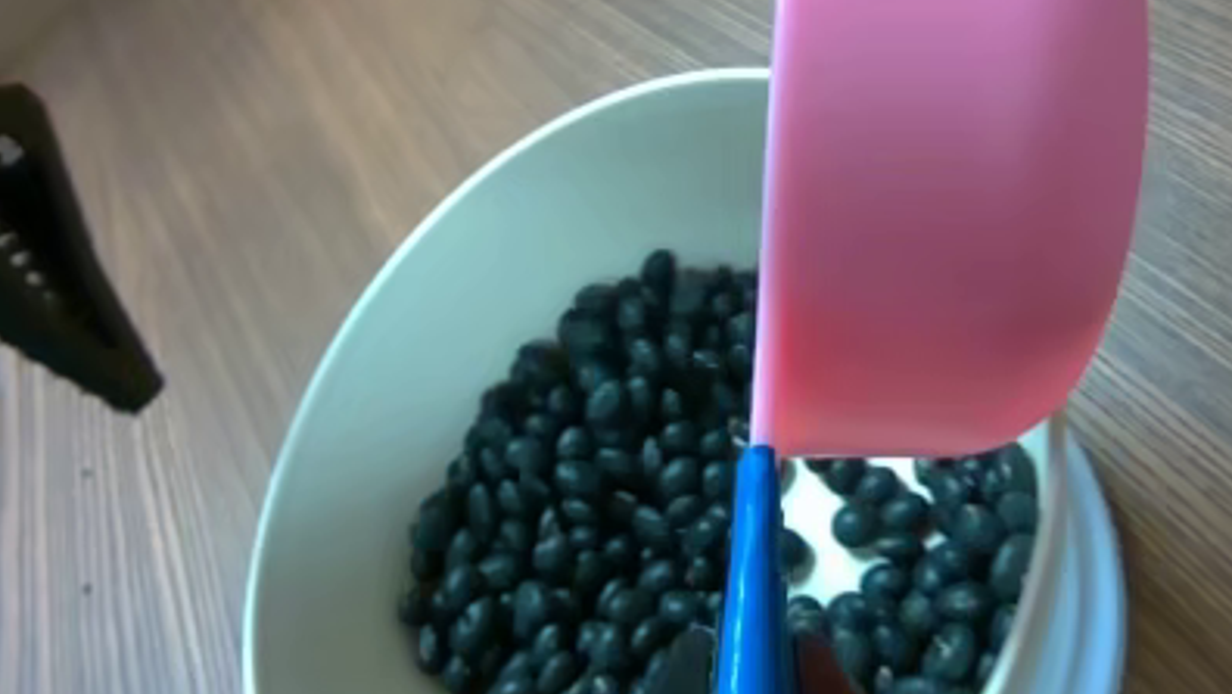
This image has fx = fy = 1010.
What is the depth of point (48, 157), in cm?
23.3
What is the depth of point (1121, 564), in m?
0.23
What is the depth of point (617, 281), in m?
0.25
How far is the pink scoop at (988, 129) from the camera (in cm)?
9.8
